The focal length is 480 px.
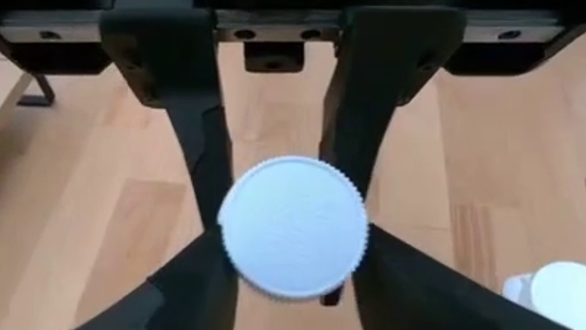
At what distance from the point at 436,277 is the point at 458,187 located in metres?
0.285

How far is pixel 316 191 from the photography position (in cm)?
8.7

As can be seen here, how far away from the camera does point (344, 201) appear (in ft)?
0.284

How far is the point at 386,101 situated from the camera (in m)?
0.127

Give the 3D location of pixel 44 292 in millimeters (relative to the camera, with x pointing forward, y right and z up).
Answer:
(297, -163, -84)

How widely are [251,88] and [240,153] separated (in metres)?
0.073

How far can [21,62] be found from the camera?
153 millimetres

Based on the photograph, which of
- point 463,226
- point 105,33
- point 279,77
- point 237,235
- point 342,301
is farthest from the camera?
point 279,77

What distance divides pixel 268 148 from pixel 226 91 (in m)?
0.075

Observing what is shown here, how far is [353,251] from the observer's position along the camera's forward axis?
84 mm

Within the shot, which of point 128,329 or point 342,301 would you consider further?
point 342,301

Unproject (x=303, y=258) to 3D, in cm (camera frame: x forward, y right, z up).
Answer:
(8.2, 0.2, -1.6)

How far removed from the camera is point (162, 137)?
38.0 centimetres

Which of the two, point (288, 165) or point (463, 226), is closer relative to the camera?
point (288, 165)

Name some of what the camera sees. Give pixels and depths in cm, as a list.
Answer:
- white cap (293, 226): 8.4 cm

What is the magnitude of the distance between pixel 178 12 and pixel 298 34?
4.2 cm

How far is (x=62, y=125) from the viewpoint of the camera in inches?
15.34

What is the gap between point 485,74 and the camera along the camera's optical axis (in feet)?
0.576
